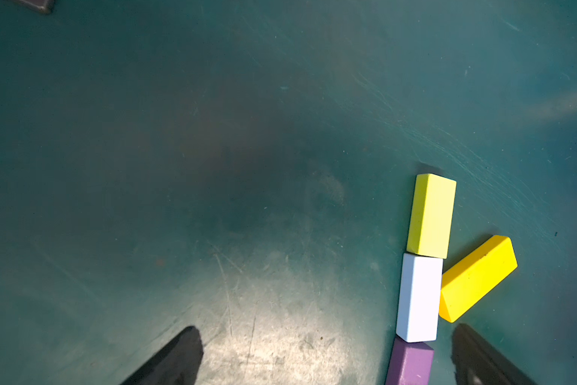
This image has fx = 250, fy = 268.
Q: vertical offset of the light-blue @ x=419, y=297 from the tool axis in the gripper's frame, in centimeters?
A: 7.1 cm down
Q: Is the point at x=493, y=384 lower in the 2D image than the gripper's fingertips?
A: yes
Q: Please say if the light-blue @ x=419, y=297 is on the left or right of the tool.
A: right
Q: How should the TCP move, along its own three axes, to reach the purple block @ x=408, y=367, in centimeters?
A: 6.0 cm to the right / 11.0 cm down / 4.6 cm forward
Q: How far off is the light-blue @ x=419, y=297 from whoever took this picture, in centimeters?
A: approximately 19.0 cm
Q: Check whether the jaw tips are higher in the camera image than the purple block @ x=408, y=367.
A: yes
